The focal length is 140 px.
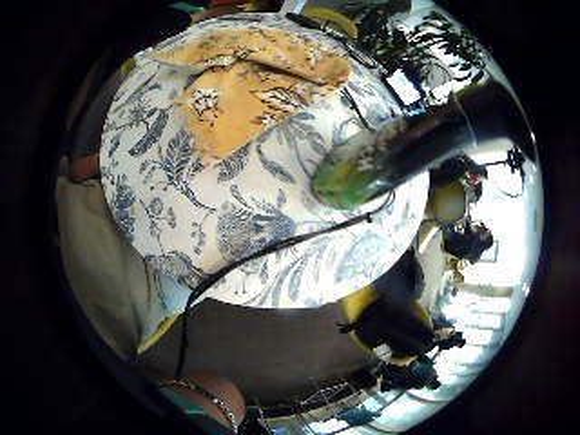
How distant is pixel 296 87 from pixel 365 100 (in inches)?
7.63

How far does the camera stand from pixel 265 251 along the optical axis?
0.494 ft

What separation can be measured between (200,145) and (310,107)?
0.166 meters

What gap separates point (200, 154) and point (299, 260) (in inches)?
6.74

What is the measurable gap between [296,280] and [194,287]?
0.127 m

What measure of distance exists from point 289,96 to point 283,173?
0.349ft

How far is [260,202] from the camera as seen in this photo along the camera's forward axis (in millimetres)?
153

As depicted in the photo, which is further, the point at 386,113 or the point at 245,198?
the point at 386,113

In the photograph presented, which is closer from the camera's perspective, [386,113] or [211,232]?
[211,232]

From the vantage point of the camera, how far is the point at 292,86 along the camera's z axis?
146 millimetres

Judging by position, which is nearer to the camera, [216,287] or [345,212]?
[216,287]

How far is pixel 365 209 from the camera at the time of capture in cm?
20.4

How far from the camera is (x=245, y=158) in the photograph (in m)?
0.148

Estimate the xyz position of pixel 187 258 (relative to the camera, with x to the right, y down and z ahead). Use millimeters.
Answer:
(-120, 55, 123)

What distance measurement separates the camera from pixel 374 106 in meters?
0.240

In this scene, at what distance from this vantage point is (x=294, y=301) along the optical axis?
0.163m

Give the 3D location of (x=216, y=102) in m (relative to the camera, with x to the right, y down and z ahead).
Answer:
(-0.095, -0.132, 0.124)

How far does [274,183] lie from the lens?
0.522 ft

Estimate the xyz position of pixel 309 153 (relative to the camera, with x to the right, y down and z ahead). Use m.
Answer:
(0.020, -0.076, 0.176)

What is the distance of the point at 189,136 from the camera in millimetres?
123

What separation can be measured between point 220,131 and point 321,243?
186 millimetres
